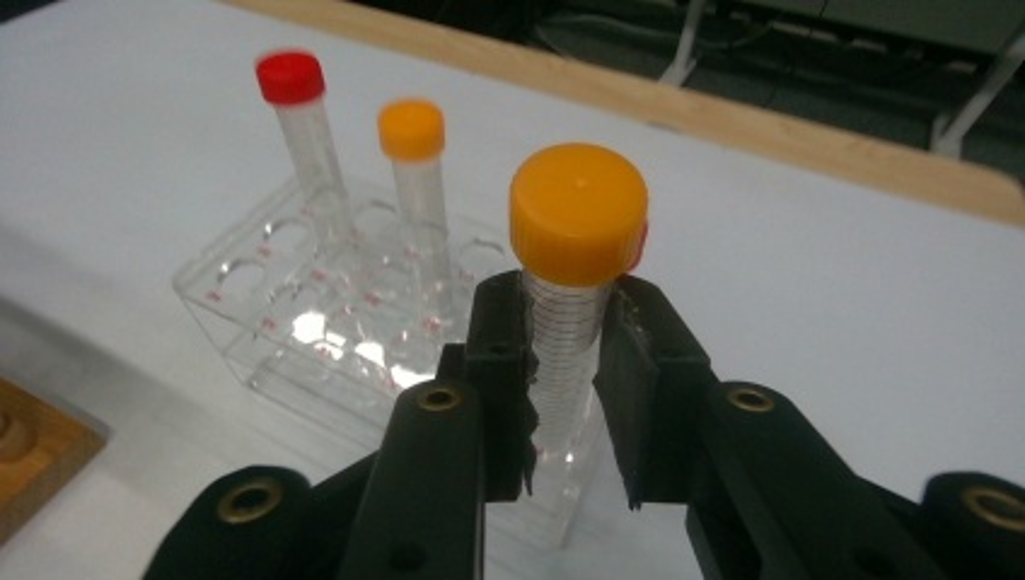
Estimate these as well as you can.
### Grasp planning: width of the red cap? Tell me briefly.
The red cap has a width of 0.8 inches.

